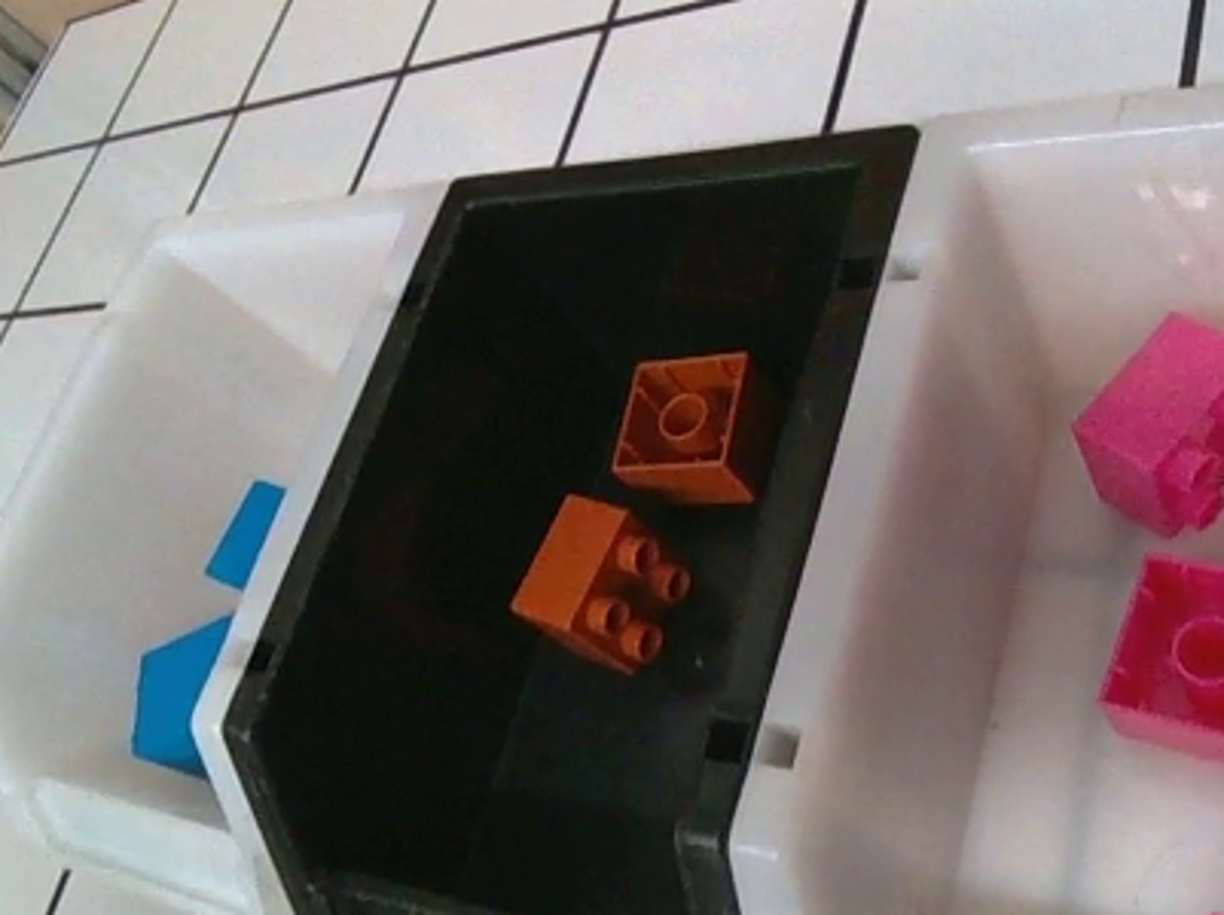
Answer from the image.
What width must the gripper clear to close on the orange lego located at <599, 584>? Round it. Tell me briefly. 3 centimeters wide.
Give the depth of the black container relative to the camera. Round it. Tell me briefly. 30 centimeters from the camera.
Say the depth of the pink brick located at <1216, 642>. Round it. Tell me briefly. The depth is 22 centimeters.
